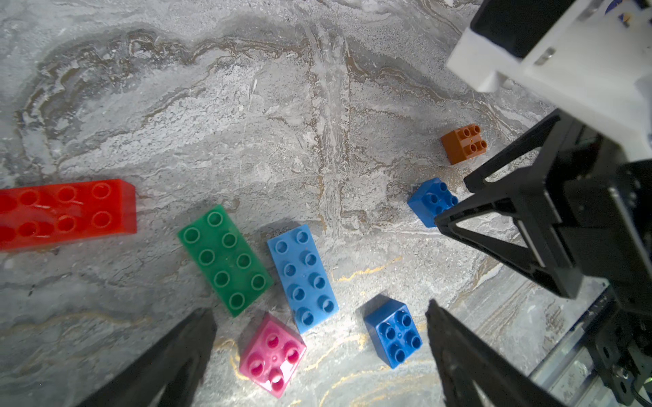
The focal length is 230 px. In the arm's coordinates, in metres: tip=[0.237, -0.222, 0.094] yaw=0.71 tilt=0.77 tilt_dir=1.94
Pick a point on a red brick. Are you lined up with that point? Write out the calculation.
Red brick: pixel (67, 213)
Where the gripper would land if it went straight down: (293, 296)
Offset right in the picture ≈ -0.131 m
Offset up in the picture ≈ 0.048 m
Picture right, in the arm's axes = (cos(yaw), sin(yaw)) = (cos(0.71), sin(0.71)) = (0.758, 0.652)
Picture up, in the arm's axes = (-sin(yaw), cos(yaw)) = (-0.652, 0.758)
Move = offset right × picture right + offset up × picture up = -0.131 × (0.758, 0.652) + 0.048 × (-0.652, 0.758) = (-0.131, -0.049) m
Goal = tip + move = (0.237, -0.222) + (-0.131, -0.049) = (0.106, -0.271) m
Distance to move = √((-0.131)² + (-0.049)²) = 0.140 m
Lined up (within 0.02 m)? 0.140 ≥ 0.02, so no
